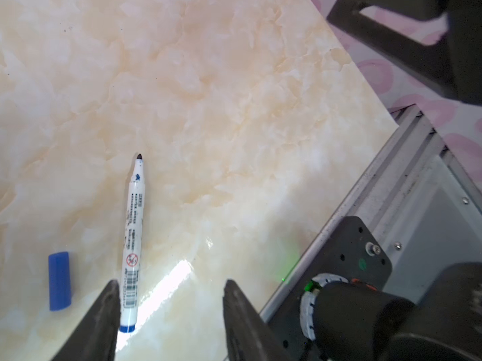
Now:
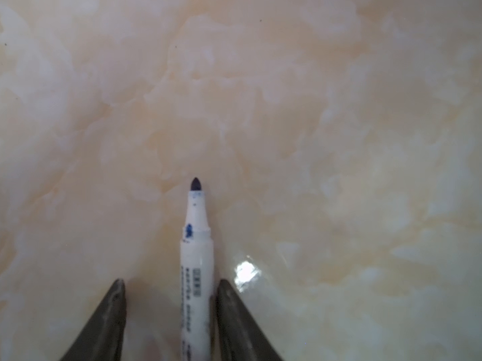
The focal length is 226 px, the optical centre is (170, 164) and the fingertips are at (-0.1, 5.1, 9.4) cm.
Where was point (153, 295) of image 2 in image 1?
[100, 213]
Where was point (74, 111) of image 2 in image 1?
[54, 115]
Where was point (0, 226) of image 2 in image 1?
[4, 179]
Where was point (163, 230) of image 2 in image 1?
[106, 180]
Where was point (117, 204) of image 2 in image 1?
[80, 166]
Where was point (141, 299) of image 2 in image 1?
[94, 216]
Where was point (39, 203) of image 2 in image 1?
[31, 166]
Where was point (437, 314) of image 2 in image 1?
[233, 213]
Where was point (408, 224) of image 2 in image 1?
[221, 175]
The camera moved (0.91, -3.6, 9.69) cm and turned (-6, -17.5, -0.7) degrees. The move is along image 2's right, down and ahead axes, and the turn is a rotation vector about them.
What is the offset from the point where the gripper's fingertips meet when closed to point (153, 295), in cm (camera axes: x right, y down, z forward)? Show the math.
In image 1: (100, 213)
Lens distortion: small
Without the rotation = (100, 213) rotated by (6, 17.5, 0.7) degrees = (171, 187)
Parallax in y = 187 - 295 = -108 px
Pixels from centre = 187 - 164 = 23 px
Depth = (focal length * move down - pixels from centre * move ahead) / parallax = (226 * (-3.6) - 23 * 9.69) / (-108) = (-813.6 - 222.87) / (-108) = -1036.47 / (-108) = 9.6 cm
Right of the camera: about -0.7 cm
Down from the camera: about 5.2 cm
Offset = (right, down, depth) - fingertips = (-0.7, 5.2, 9.6) - (-0.1, 5.1, 9.4) = (-0.6, 0.1, 0.2) cm
Would closing now pinch that exact spot? yes
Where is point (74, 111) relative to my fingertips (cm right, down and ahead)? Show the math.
In image 1: (54, 115)
Lens distortion: small
Without the rotation = (54, 115) rotated by (6, 17.5, 0.7) degrees = (130, 95)
Parallax in x = 130 - 74 = 56 px
Pixels from centre = 130 - 170 = -40 px
Depth = (focal length * move right - pixels from centre * move ahead) / parallax = (226 * 0.91 - (-40) * 9.69) / 56 = (205.66 - (-387.6)) / 56 = 593.26 / 56 = 10.6 cm
Right of the camera: about -4.5 cm
Down from the camera: about -2.3 cm
Offset = (right, down, depth) - fingertips = (-4.5, -2.3, 10.6) - (-0.1, 5.1, 9.4) = (-4.4, -7.4, 1.2) cm
Would closing now pinch that exact spot? no
